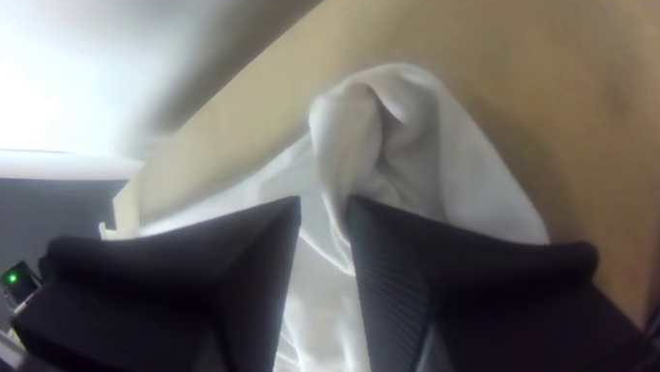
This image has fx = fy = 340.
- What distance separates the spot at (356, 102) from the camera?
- Maybe 5 in.
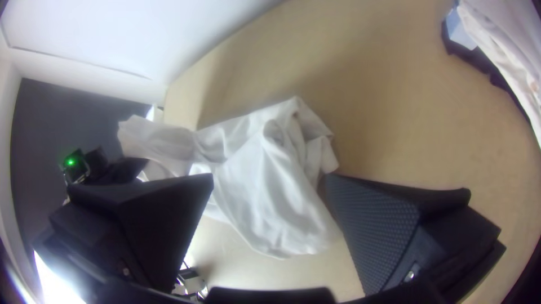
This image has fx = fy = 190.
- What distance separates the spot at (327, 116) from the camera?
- Maybe 10 in.
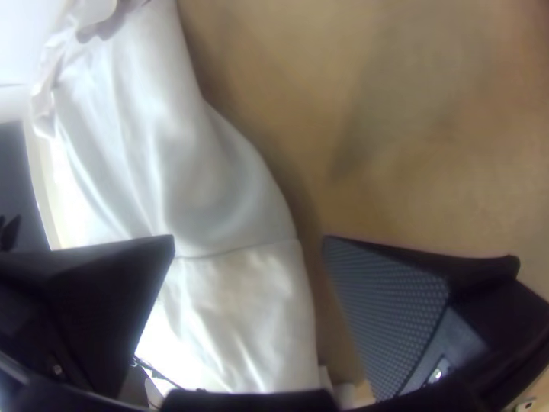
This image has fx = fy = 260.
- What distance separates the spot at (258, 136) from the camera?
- Maybe 6 in.
